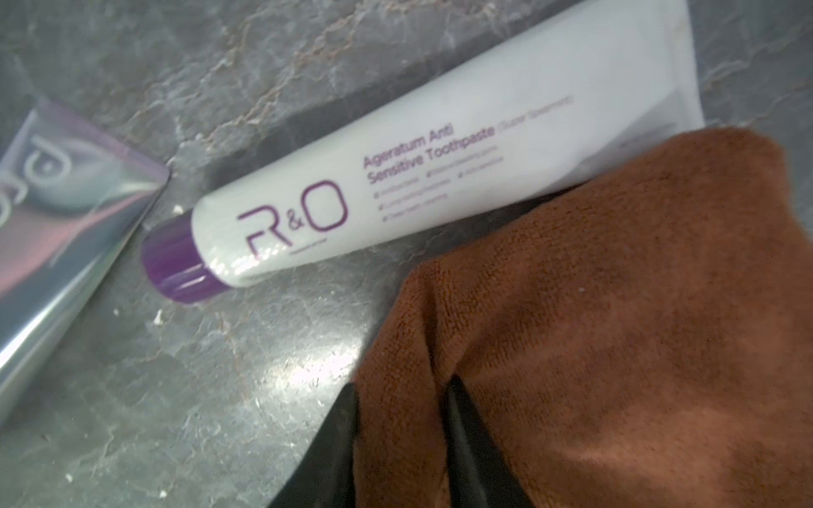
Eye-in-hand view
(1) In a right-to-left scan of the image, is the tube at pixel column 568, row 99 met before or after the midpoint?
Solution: Before
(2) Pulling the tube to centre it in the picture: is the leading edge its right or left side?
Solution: Left
